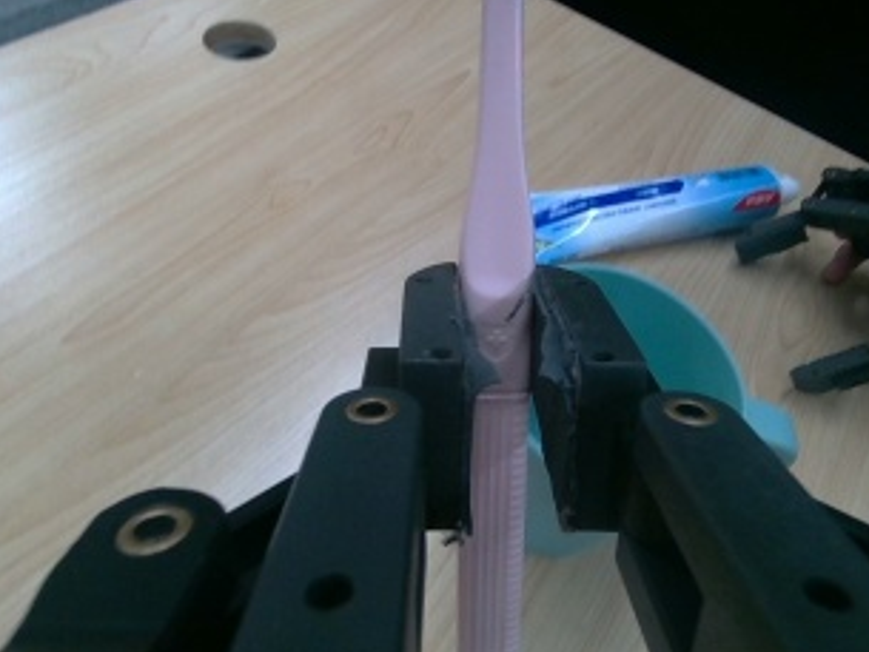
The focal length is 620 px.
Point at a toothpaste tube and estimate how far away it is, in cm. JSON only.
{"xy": [599, 220], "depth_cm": 35.7}
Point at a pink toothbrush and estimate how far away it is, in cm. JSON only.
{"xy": [500, 234], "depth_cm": 9.4}
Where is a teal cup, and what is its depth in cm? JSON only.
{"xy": [685, 348], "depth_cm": 23.0}
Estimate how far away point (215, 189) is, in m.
0.349
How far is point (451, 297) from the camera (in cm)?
9.8
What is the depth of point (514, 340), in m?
0.094
